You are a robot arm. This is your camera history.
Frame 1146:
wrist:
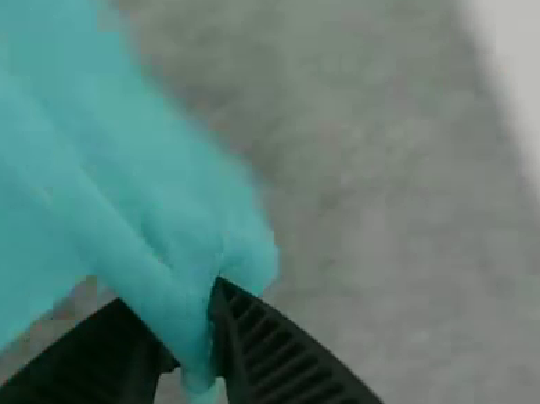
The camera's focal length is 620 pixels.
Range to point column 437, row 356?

About 0.340 metres

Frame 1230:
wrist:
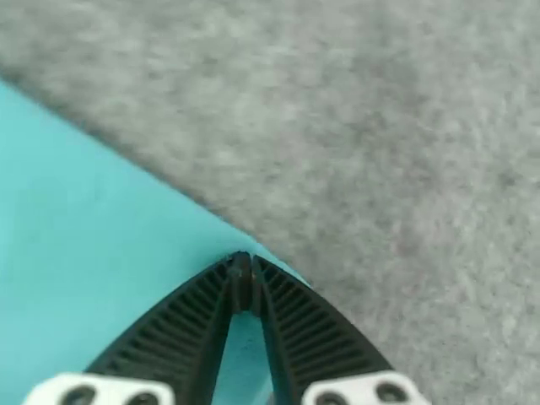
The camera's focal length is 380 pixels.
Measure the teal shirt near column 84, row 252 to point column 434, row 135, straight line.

About 0.129 metres

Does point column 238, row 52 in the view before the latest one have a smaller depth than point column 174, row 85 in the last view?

No

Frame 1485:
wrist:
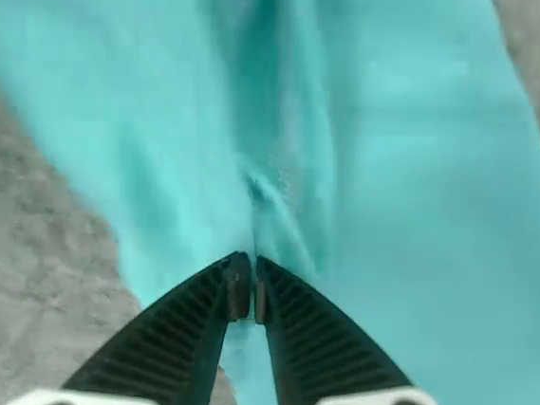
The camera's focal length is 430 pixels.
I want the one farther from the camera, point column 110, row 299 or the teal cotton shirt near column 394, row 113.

Point column 110, row 299

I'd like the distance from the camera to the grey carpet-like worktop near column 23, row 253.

About 0.151 metres

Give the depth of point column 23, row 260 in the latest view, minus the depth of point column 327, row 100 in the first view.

-0.114 metres

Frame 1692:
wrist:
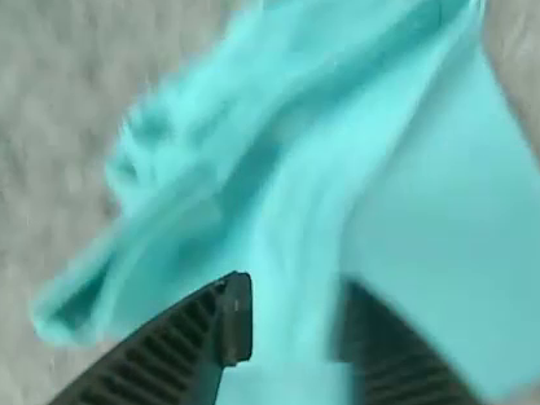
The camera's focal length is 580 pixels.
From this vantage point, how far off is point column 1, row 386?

About 0.226 metres

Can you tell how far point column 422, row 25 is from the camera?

About 0.186 metres

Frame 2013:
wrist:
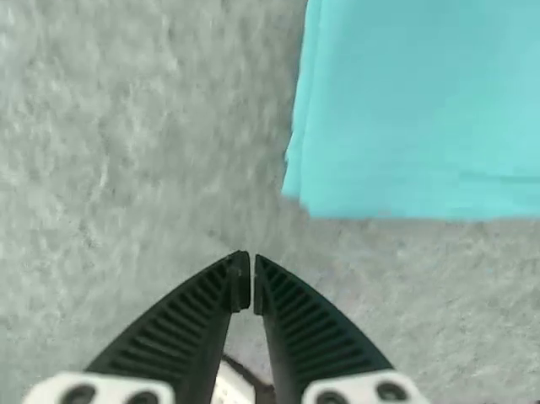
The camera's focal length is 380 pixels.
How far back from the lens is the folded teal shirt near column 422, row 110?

About 0.177 metres

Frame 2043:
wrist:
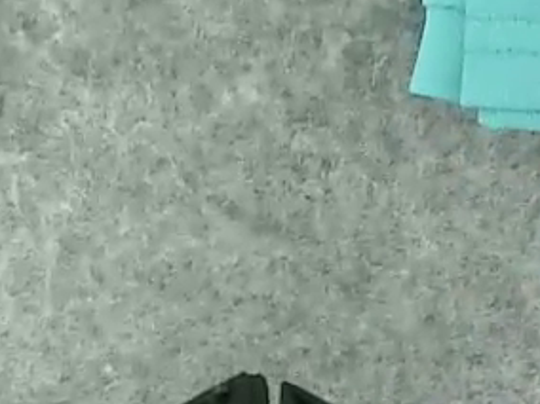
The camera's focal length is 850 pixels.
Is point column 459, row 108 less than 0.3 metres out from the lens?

Yes

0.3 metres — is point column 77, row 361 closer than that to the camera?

Yes

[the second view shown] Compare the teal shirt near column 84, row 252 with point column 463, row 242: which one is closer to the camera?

The teal shirt near column 84, row 252

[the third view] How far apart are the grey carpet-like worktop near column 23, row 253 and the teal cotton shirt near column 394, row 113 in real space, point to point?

About 0.132 metres

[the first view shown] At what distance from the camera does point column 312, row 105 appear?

About 0.261 metres

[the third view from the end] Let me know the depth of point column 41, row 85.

About 0.196 metres

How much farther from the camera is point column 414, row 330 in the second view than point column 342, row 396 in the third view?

0.069 metres

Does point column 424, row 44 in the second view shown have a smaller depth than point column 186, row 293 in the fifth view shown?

No

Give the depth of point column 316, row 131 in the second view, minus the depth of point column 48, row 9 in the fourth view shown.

-0.058 metres

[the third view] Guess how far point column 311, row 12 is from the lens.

About 0.115 metres

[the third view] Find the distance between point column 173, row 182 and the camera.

About 0.135 metres

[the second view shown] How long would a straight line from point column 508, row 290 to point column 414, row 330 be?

About 0.051 metres

